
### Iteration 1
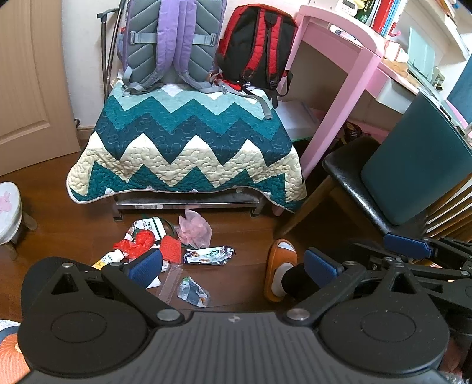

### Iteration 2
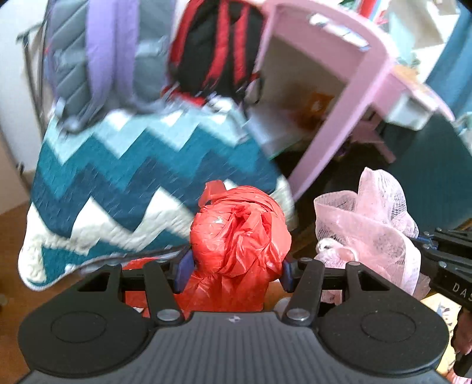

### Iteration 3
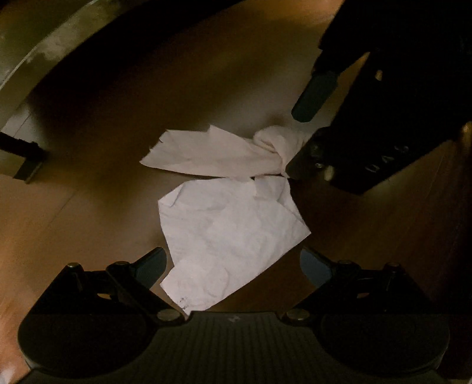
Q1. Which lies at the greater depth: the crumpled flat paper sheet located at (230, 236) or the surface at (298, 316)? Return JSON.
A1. {"answer": "crumpled flat paper sheet located at (230, 236)"}

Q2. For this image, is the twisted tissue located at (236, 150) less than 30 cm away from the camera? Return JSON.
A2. {"answer": true}

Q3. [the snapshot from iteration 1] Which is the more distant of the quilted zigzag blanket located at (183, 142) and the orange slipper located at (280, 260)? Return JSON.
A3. {"answer": "orange slipper"}

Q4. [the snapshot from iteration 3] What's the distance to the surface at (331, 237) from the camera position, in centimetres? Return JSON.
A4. {"answer_cm": 19.9}

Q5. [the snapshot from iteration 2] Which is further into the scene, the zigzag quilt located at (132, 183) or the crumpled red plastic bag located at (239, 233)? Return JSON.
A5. {"answer": "zigzag quilt"}

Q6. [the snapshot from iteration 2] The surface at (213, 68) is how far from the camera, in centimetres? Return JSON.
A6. {"answer_cm": 57.6}

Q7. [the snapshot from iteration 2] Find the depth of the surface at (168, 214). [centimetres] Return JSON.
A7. {"answer_cm": 42.6}

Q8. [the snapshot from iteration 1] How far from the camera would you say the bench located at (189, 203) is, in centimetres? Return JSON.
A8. {"answer_cm": 77.3}

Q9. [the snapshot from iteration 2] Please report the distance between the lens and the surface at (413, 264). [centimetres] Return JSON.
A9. {"answer_cm": 10.3}

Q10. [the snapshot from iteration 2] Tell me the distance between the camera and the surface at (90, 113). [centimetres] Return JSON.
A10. {"answer_cm": 43.3}

